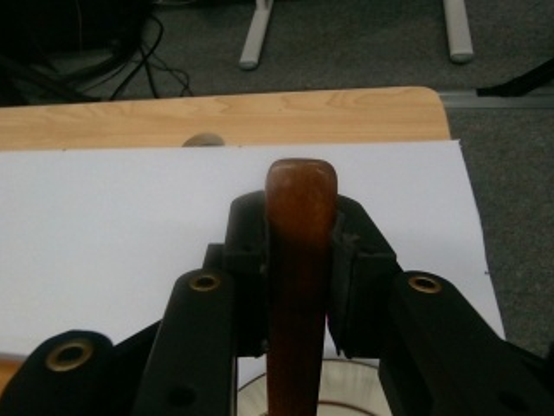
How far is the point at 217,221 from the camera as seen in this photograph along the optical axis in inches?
12.95

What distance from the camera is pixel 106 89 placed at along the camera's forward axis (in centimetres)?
157.0

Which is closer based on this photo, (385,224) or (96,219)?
(385,224)

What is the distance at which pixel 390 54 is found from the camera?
4.733ft

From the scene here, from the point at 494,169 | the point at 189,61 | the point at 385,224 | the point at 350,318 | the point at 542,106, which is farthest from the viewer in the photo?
the point at 189,61

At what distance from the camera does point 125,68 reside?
1627 millimetres

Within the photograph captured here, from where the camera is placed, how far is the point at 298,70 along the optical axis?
146.3 centimetres

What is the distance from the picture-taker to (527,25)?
4.706 feet

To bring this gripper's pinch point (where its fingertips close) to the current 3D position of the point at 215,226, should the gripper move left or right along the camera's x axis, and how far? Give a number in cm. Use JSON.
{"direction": "left", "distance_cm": 5.6}

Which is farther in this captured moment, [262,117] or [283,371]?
[262,117]

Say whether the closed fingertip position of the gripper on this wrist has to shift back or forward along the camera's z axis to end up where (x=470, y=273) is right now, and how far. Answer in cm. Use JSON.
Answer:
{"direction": "forward", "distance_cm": 16.8}

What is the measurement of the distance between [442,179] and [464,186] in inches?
0.71

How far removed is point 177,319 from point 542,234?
3.839ft

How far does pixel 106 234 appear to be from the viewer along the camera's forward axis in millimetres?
335

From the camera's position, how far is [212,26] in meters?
1.71

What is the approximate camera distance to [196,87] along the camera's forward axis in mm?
1487

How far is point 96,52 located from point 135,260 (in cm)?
165.2

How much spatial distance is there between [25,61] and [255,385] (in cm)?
172.6

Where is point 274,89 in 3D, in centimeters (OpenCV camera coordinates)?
(-1.2, -44.7, 141.8)

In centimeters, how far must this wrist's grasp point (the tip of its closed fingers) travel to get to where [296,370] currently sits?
3.9

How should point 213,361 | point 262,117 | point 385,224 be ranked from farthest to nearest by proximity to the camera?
point 262,117 > point 385,224 > point 213,361

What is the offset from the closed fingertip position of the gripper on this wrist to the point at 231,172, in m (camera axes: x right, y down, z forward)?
(-0.047, -0.040, 0.245)

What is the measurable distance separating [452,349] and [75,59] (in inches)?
74.51

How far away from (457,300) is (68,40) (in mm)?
1765

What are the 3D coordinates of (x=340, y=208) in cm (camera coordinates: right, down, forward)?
(1.6, 0.0, 9.5)

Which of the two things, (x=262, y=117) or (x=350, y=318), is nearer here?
(x=350, y=318)

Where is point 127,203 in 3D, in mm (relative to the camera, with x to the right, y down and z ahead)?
(-143, -4, 352)
